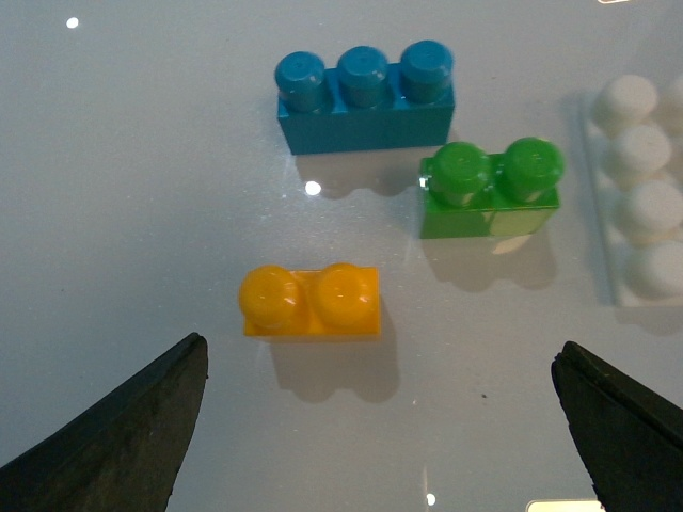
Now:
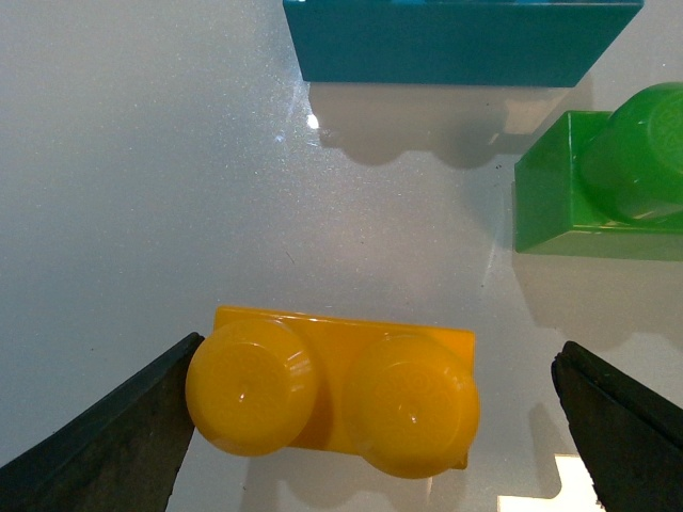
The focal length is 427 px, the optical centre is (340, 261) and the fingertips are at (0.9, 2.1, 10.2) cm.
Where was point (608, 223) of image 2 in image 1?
[445, 209]
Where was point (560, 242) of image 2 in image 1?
[432, 226]
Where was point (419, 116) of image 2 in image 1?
[362, 169]
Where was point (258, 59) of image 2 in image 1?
[264, 145]
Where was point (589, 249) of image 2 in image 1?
[450, 229]
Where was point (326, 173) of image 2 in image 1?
[307, 205]
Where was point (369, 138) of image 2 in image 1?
[333, 183]
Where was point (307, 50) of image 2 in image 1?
[293, 139]
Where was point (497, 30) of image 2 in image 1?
[388, 122]
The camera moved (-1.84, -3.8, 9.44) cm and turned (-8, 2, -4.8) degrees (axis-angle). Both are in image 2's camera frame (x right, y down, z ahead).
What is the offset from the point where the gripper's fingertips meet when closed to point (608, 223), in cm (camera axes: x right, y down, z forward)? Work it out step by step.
Same point in image 1: (445, 209)
Lens distortion: small
Corrected for the turn = (445, 209) rotated by (8, -2, 4.8) degrees = (438, 156)
Disparity in x = 438 − 608 = -170 px
Pixels from centre = 438 − 340 = 98 px
Depth = (focal length × move right − pixels from centre × move ahead) ÷ disparity = (427 × (-1.84) − 98 × 9.44) ÷ (-170) = (-785.68 − 925.12) ÷ (-170) = -1710.8 ÷ (-170) = 10.1 cm
Right of the camera = (x − centre x) × depth ÷ focal length = (608 − 340) × 10.1 ÷ 427 = 6.3 cm
Down from the camera = (y − centre y) × depth ÷ focal length = (223 − 261) × 10.1 ÷ 427 = -0.9 cm
Offset = (right, down, depth) − fingertips = (6.3, -0.9, 10.1) − (0.9, 2.1, 10.2) = (5.4, -3.0, -0.1) cm
Between the fingers? no
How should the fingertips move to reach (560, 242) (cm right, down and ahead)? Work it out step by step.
Same point in image 1: (432, 226)
Lens distortion: small
Corrected for the turn = (432, 226) rotated by (8, -2, 4.8) degrees = (423, 173)
Disparity in x = 423 − 560 = -137 px
Pixels from centre = 423 − 340 = 83 px
Depth = (focal length × move right − pixels from centre × move ahead) ÷ disparity = (427 × (-1.84) − 83 × 9.44) ÷ (-137) = (-785.68 − 783.52) ÷ (-137) = -1569.2 ÷ (-137) = 11.5 cm
Right of the camera = (x − centre x) × depth ÷ focal length = (560 − 340) × 11.5 ÷ 427 = 5.9 cm
Down from the camera = (y − centre y) × depth ÷ focal length = (242 − 261) × 11.5 ÷ 427 = -0.5 cm
Offset = (right, down, depth) − fingertips = (5.9, -0.5, 11.5) − (0.9, 2.1, 10.2) = (5.0, -2.6, 1.3) cm
Between the fingers? no
